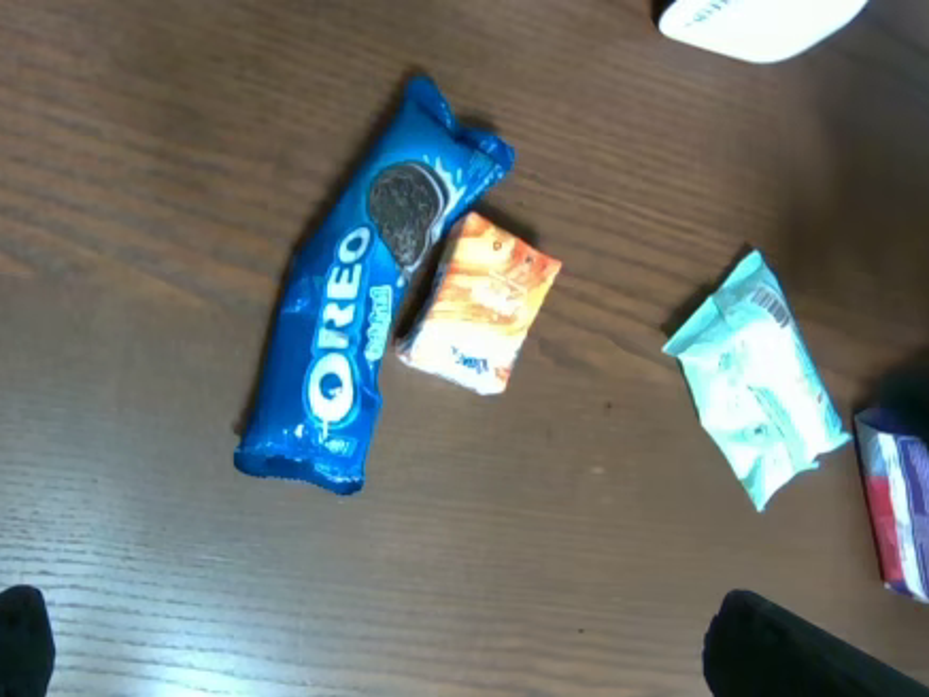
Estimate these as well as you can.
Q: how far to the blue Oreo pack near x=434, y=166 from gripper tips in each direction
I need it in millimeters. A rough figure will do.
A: 26 to the right, then 24 up, then 246 forward
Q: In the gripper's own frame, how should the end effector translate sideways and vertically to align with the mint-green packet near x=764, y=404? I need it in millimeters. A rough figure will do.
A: 217 to the right, then 107 down
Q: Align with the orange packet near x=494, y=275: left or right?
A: right
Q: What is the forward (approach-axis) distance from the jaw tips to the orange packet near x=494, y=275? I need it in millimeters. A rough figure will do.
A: 234
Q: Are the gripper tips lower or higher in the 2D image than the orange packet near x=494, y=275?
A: lower
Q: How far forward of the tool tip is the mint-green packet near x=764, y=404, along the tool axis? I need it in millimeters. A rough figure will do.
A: 270
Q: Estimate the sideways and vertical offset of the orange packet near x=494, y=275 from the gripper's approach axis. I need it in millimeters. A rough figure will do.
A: 54 to the right, then 22 down
